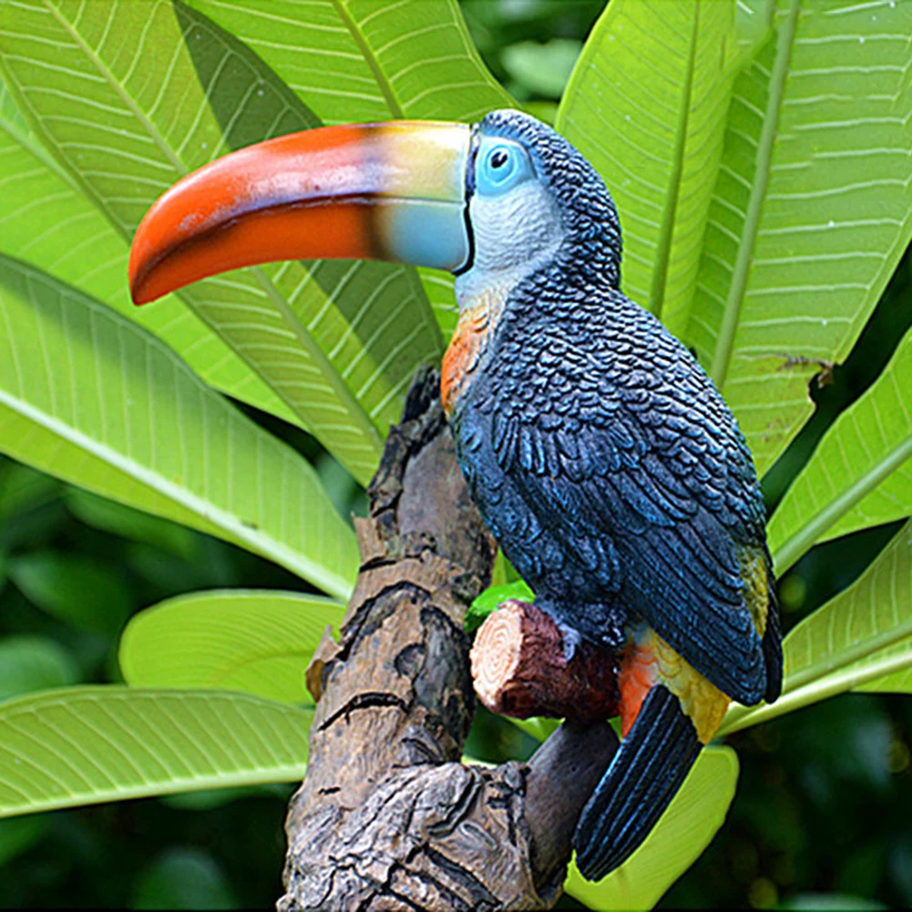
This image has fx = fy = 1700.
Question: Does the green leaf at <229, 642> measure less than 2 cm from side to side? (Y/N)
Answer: N.

